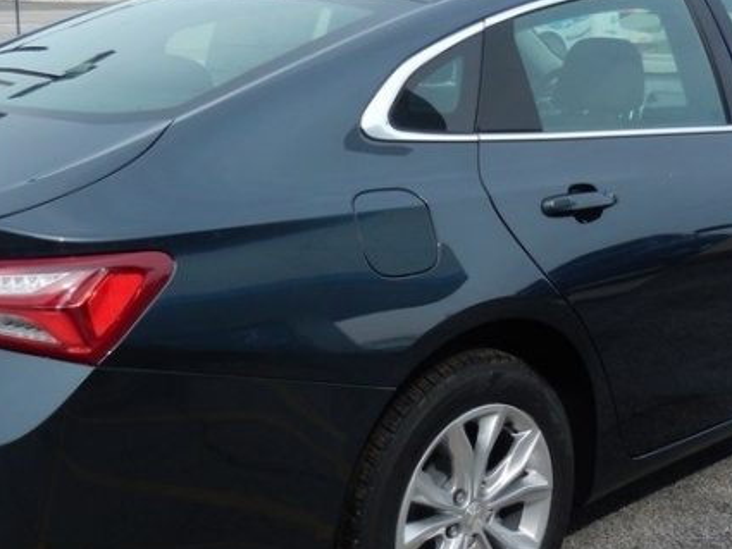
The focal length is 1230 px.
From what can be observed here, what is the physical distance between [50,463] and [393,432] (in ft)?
2.47

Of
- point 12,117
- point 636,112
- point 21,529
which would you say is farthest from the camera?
point 636,112

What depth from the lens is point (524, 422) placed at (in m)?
2.96

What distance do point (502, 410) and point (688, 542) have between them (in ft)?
3.45

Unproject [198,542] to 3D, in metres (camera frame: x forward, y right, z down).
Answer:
(2.42, -0.33, 0.53)

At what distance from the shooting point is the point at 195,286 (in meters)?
2.34

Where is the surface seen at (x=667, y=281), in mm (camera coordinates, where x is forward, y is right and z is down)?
(3255, 799, 18)

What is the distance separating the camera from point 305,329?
8.07ft

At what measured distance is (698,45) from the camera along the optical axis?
144 inches

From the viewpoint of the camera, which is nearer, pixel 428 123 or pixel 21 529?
pixel 21 529

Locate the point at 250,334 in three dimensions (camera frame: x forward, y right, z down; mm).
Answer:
(2390, -224, 117)

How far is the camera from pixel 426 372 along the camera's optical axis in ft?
8.97

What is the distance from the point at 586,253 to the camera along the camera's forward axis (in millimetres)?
3026

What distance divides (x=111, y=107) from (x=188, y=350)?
77 cm

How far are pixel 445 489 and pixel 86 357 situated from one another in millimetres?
978

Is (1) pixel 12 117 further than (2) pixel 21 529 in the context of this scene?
Yes

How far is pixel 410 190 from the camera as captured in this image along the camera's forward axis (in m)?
2.71

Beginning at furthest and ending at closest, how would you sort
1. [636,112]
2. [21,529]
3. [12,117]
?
[636,112] → [12,117] → [21,529]

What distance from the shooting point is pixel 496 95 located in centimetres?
304

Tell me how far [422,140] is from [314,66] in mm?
300

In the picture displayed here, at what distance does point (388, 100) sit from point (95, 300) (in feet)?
2.93

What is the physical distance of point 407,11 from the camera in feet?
10.0

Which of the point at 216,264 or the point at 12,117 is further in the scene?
the point at 12,117
